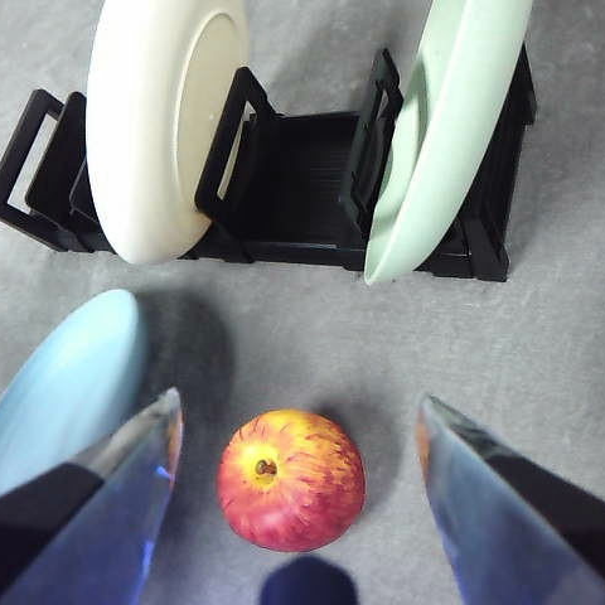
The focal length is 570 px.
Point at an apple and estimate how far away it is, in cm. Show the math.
Position in the image: (290, 480)
Endpoints: (217, 480), (364, 480)
Size in pixels = 364 - 217 = 147 px
True size ~ 7.5 cm
Distance = focal length * true size / size in pixels = 570 * 7.5 / 147 = 29.1 cm
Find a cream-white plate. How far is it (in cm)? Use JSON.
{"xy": [158, 119], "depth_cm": 28.2}
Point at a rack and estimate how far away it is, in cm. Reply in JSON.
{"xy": [290, 178], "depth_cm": 42.1}
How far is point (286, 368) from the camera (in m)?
0.369
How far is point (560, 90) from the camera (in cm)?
35.1
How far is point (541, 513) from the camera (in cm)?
8.2
